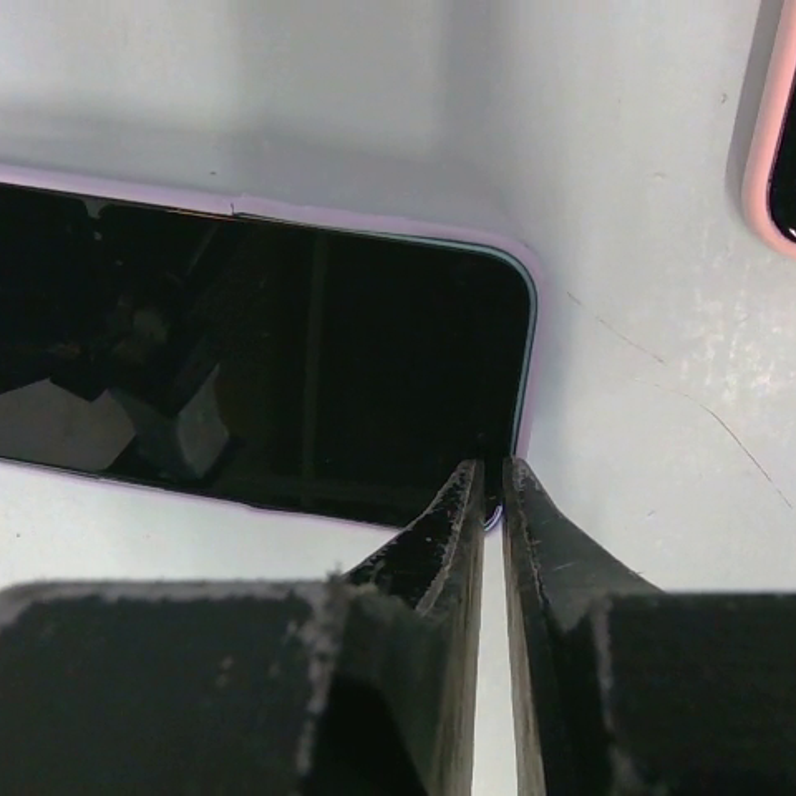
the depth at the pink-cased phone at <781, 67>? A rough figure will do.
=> About 122 mm.
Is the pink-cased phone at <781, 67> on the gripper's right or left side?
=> Right.
